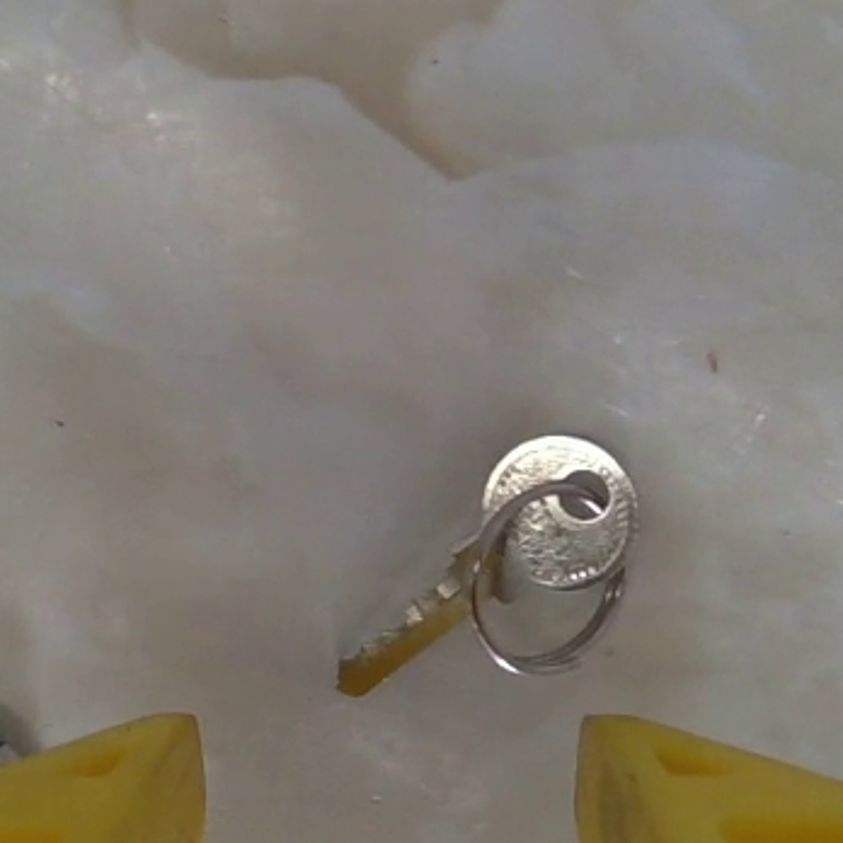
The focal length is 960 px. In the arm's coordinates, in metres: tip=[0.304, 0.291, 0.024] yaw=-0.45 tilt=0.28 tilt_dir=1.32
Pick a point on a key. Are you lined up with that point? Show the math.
Key: at (551, 519)
Where the gripper would land: (395, 688)
Gap right in the image ≈ 0.017 m
Gap up in the image ≈ 0.020 m
Image right, in the arm's axes = (cos(yaw), sin(yaw)) = (cos(-0.45), sin(-0.45)) = (0.900, -0.435)
Image up, in the arm's axes = (-sin(yaw), cos(yaw)) = (0.435, 0.900)
Move = gap right * image right + gap up * image up = 0.017 * (0.900, -0.435) + 0.020 * (0.435, 0.900) = (0.024, 0.011) m
Goal = tip + move = (0.304, 0.291) + (0.024, 0.011) = (0.328, 0.302) m
Distance to move = sqrt(0.024^2 + 0.011^2) = 0.026 m
Lined up (within 0.02 m)? 0.026 >= 0.02, so no
